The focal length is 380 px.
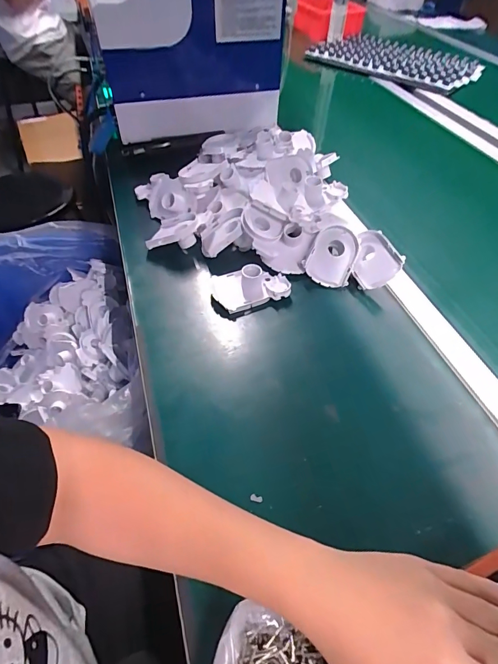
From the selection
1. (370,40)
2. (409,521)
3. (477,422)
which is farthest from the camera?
(370,40)

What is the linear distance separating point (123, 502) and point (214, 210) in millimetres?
433

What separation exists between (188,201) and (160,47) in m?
0.245

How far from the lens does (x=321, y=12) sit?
1159 millimetres

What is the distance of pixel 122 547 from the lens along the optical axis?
272 millimetres

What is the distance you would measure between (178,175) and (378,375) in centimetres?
42.6

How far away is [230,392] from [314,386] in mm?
95

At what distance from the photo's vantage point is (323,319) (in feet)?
1.636

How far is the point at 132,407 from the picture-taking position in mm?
507

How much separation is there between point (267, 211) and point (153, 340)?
0.774 ft

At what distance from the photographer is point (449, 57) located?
3.533ft

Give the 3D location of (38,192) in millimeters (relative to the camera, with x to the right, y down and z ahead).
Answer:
(-627, -416, 1141)

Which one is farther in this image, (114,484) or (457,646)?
(114,484)

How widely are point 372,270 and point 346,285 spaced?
0.139ft

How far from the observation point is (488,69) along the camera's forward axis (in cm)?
107.3

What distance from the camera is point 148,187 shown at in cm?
63.3

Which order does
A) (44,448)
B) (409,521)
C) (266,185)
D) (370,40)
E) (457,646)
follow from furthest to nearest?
(370,40) → (266,185) → (409,521) → (44,448) → (457,646)

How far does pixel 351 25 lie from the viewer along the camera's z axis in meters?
1.165

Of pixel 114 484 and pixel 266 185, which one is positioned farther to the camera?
pixel 266 185

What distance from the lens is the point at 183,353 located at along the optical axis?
0.453 metres

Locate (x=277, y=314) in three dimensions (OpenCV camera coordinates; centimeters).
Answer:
(3.7, -2.3, 49.9)

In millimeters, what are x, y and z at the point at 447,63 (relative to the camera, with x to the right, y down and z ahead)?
(546, -736, 1049)

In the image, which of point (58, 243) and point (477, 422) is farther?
point (58, 243)
